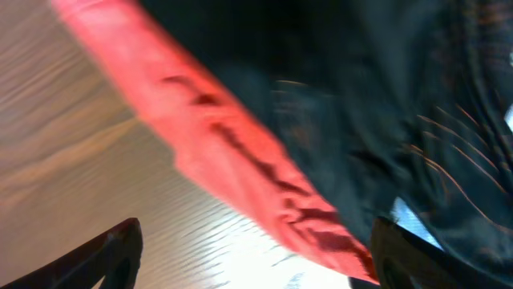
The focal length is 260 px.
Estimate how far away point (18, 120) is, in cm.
23.6
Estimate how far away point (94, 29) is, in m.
0.212
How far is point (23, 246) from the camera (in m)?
0.252
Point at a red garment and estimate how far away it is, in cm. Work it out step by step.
Position in the image: (232, 157)
Endpoints: (182, 172), (245, 109)
Span in the image = √((245 − 182)² + (172 − 109)²) = 89 px
Physical span ≈ 7.6 cm
Distance = focal length × physical span / span in the image = 260 × 7.6 / 89 = 22.2 cm
